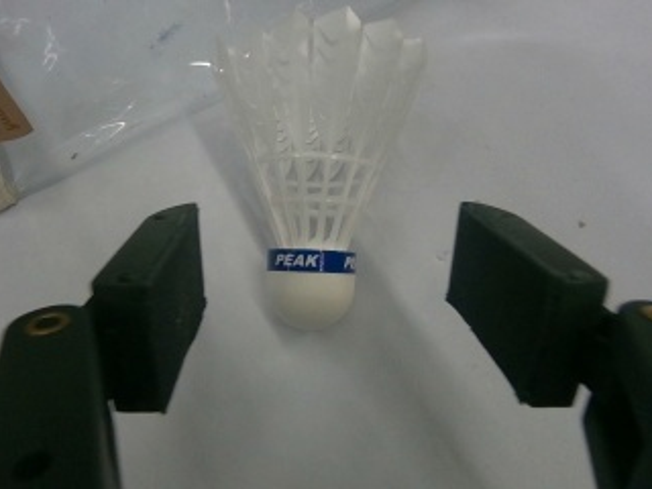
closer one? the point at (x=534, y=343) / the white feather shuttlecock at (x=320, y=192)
The point at (x=534, y=343)
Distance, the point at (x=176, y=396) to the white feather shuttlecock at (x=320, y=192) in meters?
Roughly 0.079 meters
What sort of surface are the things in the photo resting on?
A plain white surface
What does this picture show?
A white shuttlecock with a blue band lies on a white surface between two dark gripper fingers, with clear plastic behind it.
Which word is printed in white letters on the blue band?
Peak
